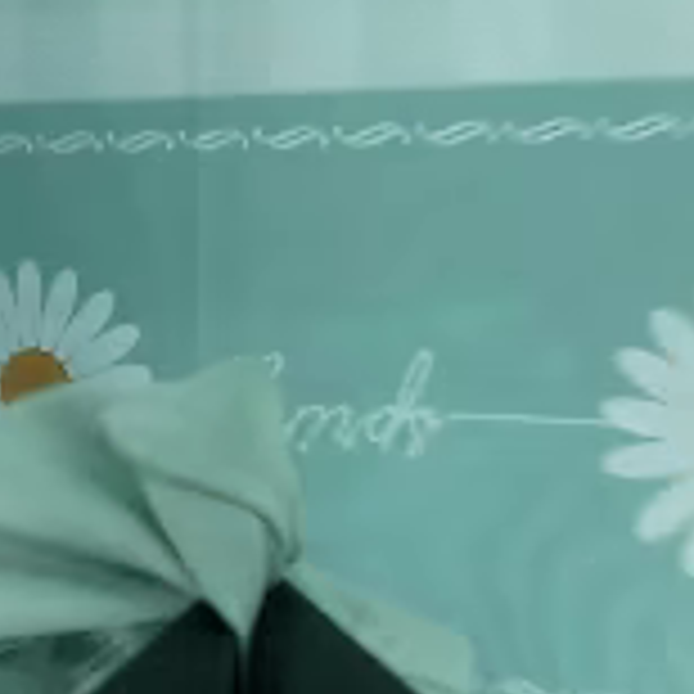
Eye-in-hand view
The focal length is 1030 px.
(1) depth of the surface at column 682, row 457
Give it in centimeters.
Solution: Around 41.3 centimeters.
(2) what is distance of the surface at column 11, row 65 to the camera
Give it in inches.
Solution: Maybe 18.3 inches.
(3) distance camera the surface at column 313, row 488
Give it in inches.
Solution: About 17.5 inches from the camera.
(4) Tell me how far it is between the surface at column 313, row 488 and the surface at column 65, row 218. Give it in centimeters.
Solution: Close to 16.6 centimeters.
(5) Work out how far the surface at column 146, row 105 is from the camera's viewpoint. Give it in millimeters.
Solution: Somewhere near 453 millimeters.
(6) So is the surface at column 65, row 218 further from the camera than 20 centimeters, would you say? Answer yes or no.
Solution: yes
